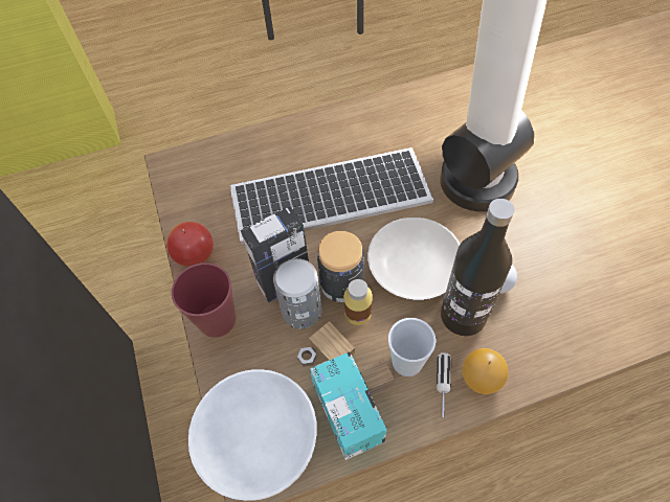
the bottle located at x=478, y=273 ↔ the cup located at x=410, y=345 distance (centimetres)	20.0
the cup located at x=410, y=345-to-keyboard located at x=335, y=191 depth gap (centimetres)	15.9
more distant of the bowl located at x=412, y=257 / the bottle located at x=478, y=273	bowl
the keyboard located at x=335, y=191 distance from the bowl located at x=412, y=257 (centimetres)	19.2
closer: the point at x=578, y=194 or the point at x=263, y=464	point at x=263, y=464
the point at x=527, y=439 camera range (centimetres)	157.2
